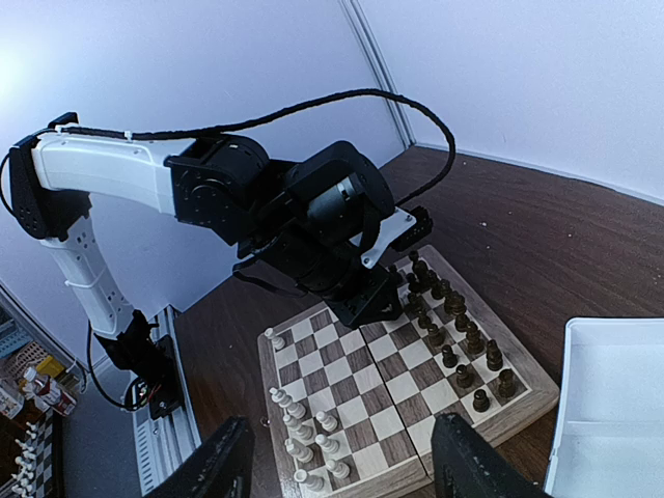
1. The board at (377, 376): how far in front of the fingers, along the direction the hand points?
21.6 cm.
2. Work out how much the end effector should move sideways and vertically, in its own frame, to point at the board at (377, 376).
Go 4.1 cm right and 19.0 cm down.
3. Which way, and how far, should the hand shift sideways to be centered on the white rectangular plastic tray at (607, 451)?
Close to 23.6 cm right.
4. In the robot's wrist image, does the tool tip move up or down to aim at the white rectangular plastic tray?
I'd say down.
